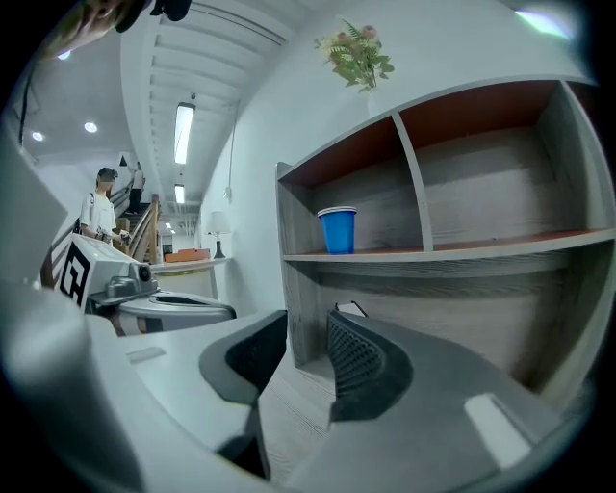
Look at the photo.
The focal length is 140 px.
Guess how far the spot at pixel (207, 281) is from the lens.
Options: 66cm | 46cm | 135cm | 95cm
66cm
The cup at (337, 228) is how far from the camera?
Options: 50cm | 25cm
25cm
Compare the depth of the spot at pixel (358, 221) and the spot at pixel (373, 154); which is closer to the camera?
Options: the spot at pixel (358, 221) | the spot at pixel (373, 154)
the spot at pixel (373, 154)
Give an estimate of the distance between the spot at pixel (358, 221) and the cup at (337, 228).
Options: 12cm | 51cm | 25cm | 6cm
12cm
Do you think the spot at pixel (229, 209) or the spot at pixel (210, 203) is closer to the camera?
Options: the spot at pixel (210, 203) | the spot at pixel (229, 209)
the spot at pixel (229, 209)
